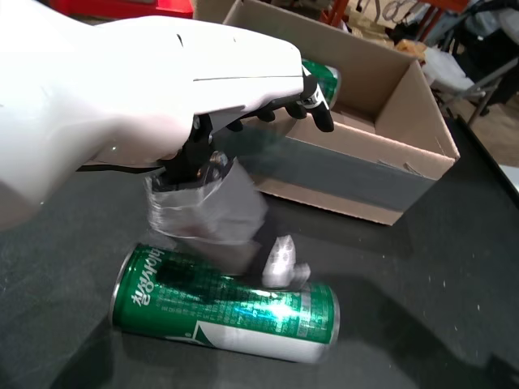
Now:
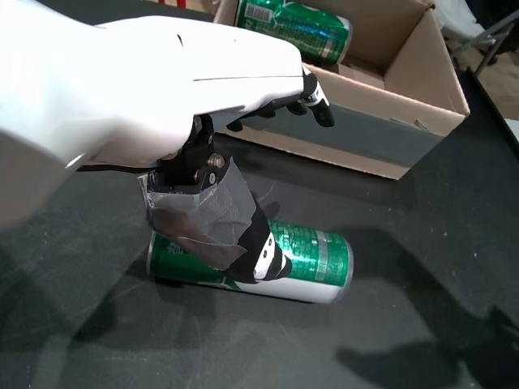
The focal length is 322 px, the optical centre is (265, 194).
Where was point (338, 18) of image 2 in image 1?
[327, 67]
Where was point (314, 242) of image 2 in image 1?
[296, 293]
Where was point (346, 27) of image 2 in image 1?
[335, 76]
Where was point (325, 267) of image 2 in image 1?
[308, 321]
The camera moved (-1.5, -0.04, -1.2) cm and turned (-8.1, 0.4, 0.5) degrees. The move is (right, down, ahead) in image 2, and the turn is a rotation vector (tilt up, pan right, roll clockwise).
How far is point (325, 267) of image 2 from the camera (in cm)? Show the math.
In image 1: (308, 321)
Lens distortion: small
With the camera's turn undone = (308, 321) rotated by (8.1, -0.4, -0.5) degrees = (305, 270)
Parallax in x = 305 − 325 = -20 px
Pixels from centre = 305 − 265 = 40 px
Depth = (focal length × move right − pixels from centre × move ahead) / parallax = (322 × (-1.5) − 40 × (-1.2)) / (-20) = (-483 − (-48)) / (-20) = -435 / (-20) = 21.8 cm
